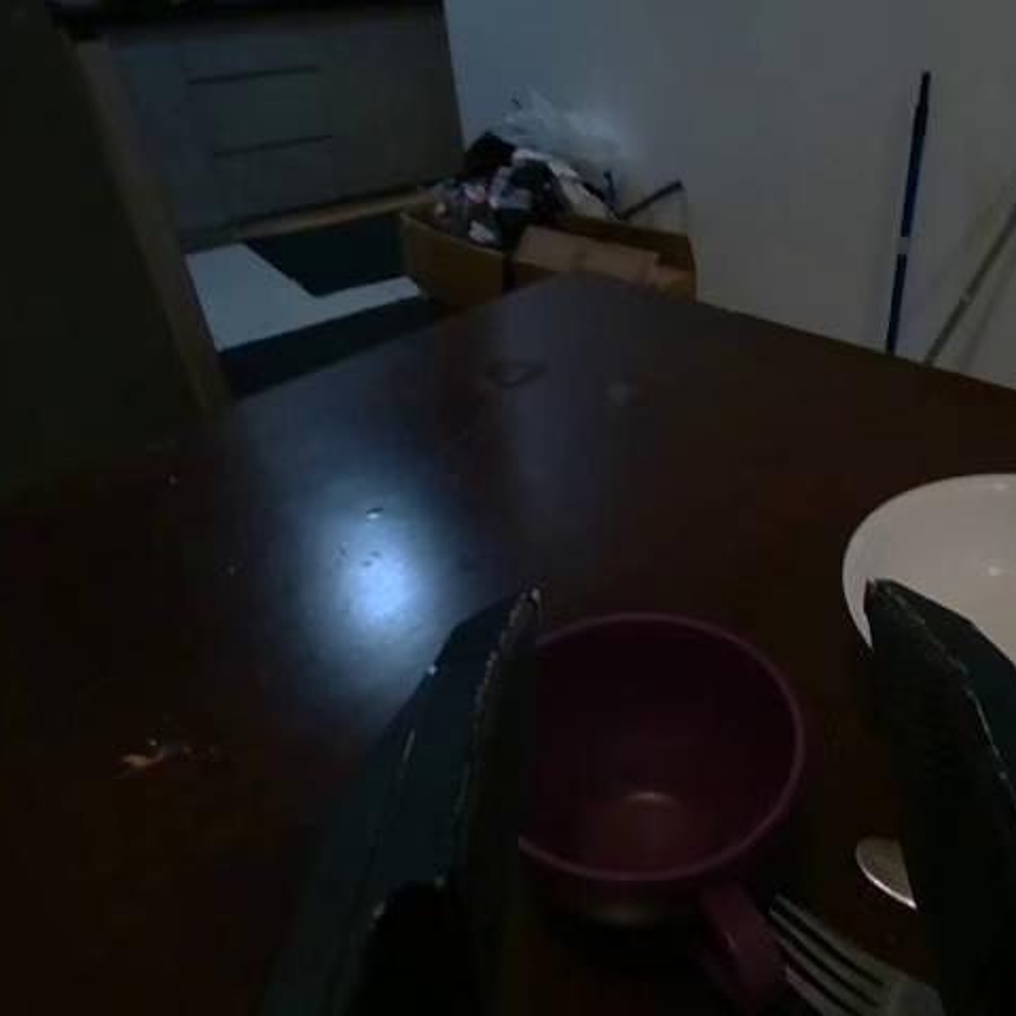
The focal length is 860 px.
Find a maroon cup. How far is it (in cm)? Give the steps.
Position in the image: (659, 758)
Edges: (648, 923), (680, 616)
Size in the image = √((680 - 648)² + (923 - 616)²) = 309 px
Real size ≈ 9.7 cm
Depth = focal length × real size / size in the image = 860 × 9.7 / 309 = 27.0 cm
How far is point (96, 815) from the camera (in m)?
0.30
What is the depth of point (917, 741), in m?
0.09
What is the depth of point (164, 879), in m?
0.28
